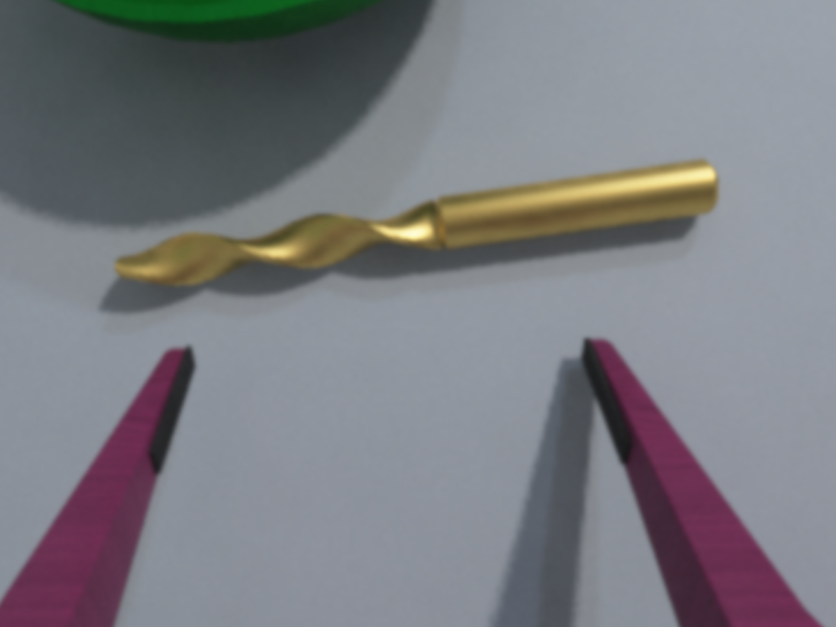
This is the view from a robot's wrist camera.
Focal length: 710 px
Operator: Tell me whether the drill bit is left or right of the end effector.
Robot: right
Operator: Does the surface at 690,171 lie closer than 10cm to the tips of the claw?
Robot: yes
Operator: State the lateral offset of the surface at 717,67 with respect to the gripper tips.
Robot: 6.4cm right
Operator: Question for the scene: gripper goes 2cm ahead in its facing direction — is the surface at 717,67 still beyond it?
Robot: yes
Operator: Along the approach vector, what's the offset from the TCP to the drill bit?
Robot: 1.4cm
